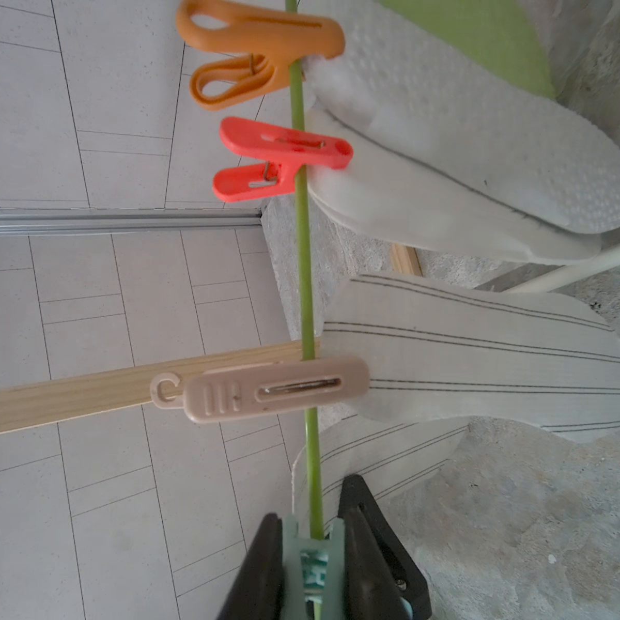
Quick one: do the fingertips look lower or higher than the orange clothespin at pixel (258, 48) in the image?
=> lower
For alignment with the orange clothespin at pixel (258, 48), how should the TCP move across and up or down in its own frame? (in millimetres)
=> 18 millimetres left, 114 millimetres up
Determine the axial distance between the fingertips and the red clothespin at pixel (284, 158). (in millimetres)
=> 62 millimetres
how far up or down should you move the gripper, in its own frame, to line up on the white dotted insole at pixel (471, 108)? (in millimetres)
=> 100 millimetres up
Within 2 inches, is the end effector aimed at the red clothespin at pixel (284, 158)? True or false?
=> false
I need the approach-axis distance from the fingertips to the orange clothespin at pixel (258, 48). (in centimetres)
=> 7.8 centimetres
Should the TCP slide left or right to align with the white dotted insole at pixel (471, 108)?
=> right
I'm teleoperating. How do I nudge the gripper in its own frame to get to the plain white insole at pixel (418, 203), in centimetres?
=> 4.3 centimetres right, 6.7 centimetres up, 8.4 centimetres forward
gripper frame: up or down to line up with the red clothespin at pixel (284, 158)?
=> up
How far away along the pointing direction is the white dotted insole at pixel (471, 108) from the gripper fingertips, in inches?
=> 4.1 inches
